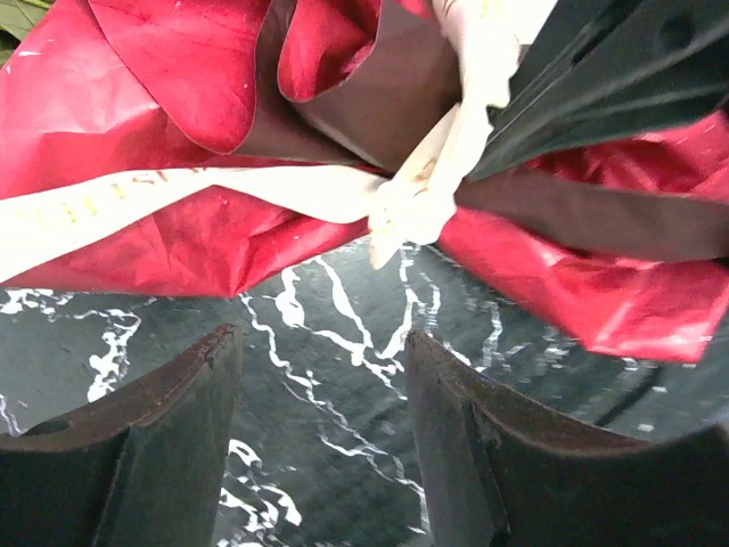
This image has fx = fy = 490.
Along the camera's viewing axis, pixel (317, 229) is 8.2 in out.
Along the camera's viewing axis, pixel (478, 334) is 11.8 in out.
Along the camera's viewing axis, pixel (727, 39) is 5.4 in out.
Along the camera's viewing axis, pixel (228, 236) is 8.0 in out.
